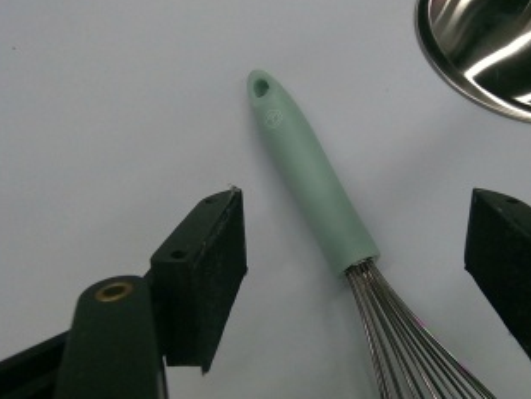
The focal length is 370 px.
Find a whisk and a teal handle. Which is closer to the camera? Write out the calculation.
Whisk: at (418, 370), depth: about 15.4 cm
Teal handle: at (290, 139), depth: about 17.9 cm
Depths: 15.4 < 17.9
Closer to the camera: whisk
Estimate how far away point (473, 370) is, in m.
0.16
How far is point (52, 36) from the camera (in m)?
0.24
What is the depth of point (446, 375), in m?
0.15
